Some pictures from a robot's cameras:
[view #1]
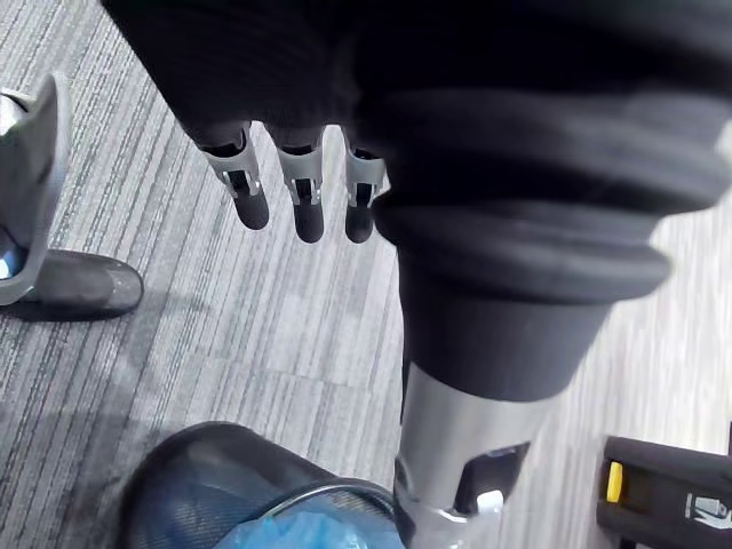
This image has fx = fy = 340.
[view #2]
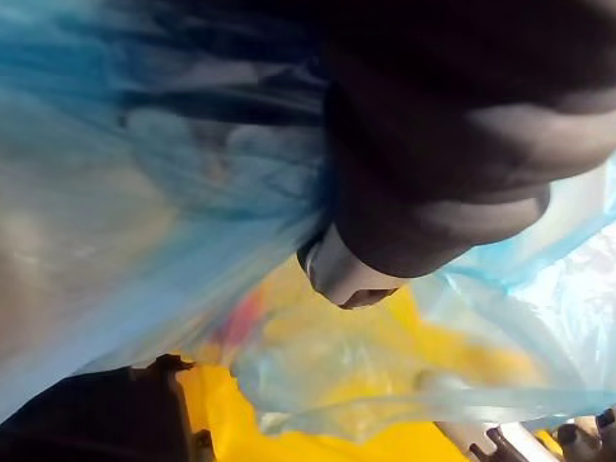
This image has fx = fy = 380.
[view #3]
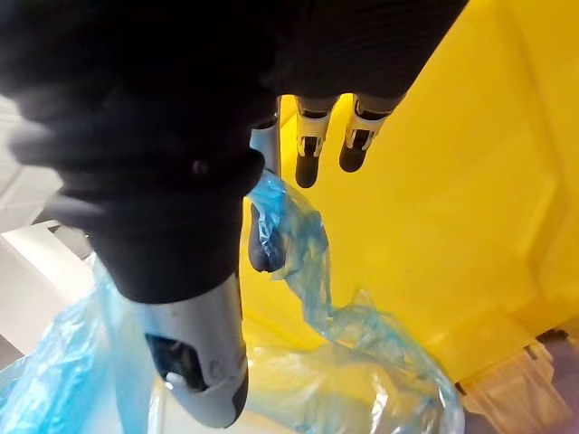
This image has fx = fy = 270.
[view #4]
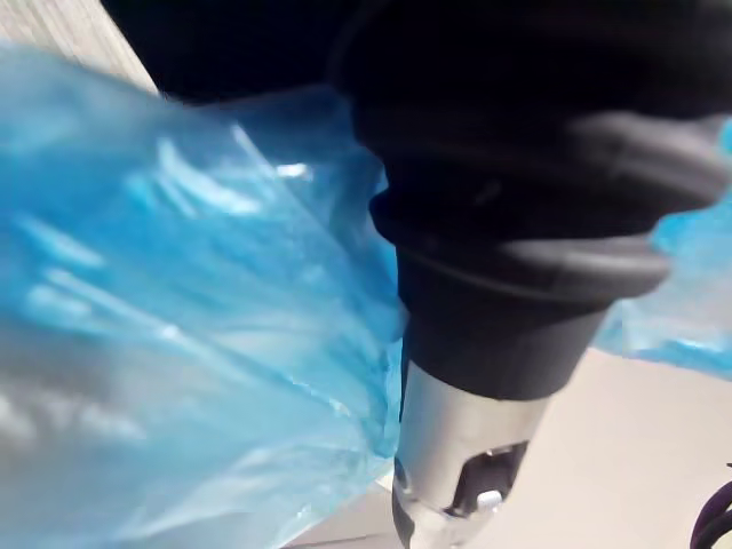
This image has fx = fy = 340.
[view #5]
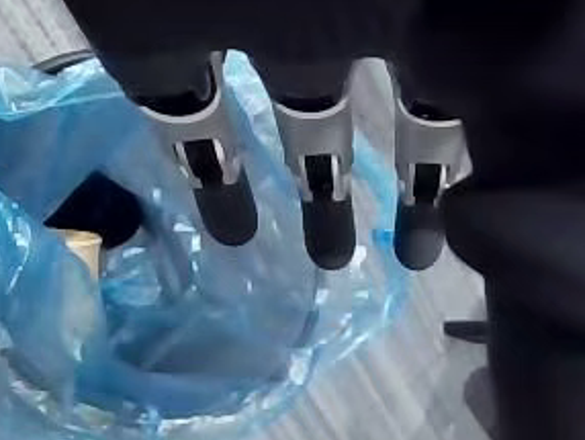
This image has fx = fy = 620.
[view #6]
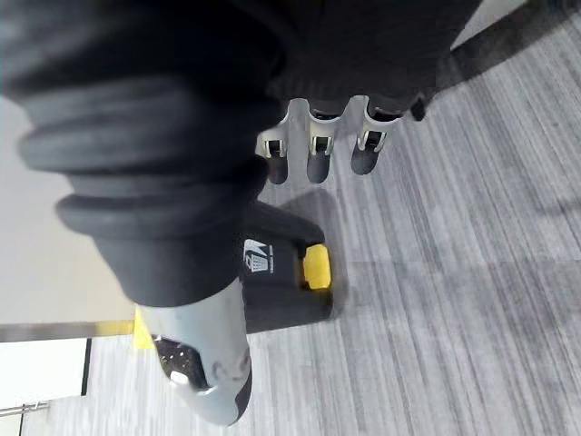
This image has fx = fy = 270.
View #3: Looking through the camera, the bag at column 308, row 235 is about 5 inches away.
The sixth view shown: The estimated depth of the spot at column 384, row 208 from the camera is 27 inches.
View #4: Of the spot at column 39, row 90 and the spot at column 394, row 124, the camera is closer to the spot at column 394, row 124.
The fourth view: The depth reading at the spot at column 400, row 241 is 3 inches.
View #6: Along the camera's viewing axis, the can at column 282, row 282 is 24 inches out.
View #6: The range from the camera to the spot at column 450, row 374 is 21 inches.
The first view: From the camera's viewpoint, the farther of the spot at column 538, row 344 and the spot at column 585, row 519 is the spot at column 585, row 519.
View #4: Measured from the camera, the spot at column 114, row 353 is 5 inches away.
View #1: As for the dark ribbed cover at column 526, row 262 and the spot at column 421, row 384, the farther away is the spot at column 421, row 384.
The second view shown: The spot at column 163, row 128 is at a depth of 5 inches.
